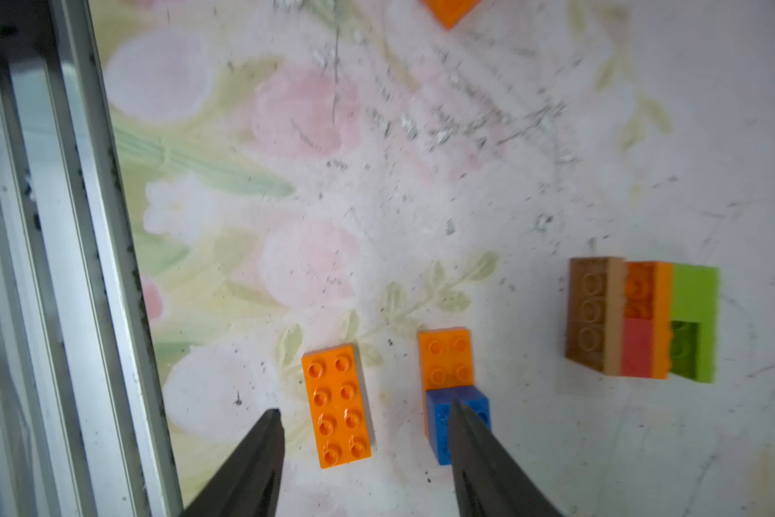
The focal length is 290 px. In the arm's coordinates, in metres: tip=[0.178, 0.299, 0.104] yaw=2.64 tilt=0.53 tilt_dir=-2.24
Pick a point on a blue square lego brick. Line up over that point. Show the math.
Blue square lego brick: pixel (438, 397)
Going straight down, the gripper lands at: (351, 353)
Gap right in the picture ≈ 0.050 m
Gap up in the picture ≈ -0.021 m
Picture right, in the arm's axes = (cos(yaw), sin(yaw)) = (cos(2.64), sin(2.64)) = (-0.877, 0.481)
Picture up, in the arm's axes = (-sin(yaw), cos(yaw)) = (-0.481, -0.877)
Move = gap right * picture right + gap up * picture up = 0.050 * (-0.877, 0.481) + (-0.021) * (-0.481, -0.877) = (-0.034, 0.042) m
New position = tip + move = (0.178, 0.299) + (-0.034, 0.042) = (0.144, 0.341) m
Length of the move = sqrt((-0.034)^2 + 0.042^2) = 0.054 m
Lined up already (within 0.02 m)? 0.054 >= 0.02, so no
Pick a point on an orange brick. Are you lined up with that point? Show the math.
Orange brick: pixel (334, 391)
Going straight down, the gripper lands at: (351, 353)
Gap right in the picture ≈ -0.011 m
Gap up in the picture ≈ -0.022 m
Picture right, in the arm's axes = (cos(yaw), sin(yaw)) = (cos(2.64), sin(2.64)) = (-0.877, 0.481)
Picture up, in the arm's axes = (-sin(yaw), cos(yaw)) = (-0.481, -0.877)
Move = gap right * picture right + gap up * picture up = -0.011 * (-0.877, 0.481) + (-0.022) * (-0.481, -0.877) = (0.020, 0.014) m
New position = tip + move = (0.178, 0.299) + (0.020, 0.014) = (0.198, 0.313) m
Length of the move = sqrt(0.020^2 + 0.014^2) = 0.024 m
Lined up (within 0.02 m)? 0.024 >= 0.02, so no
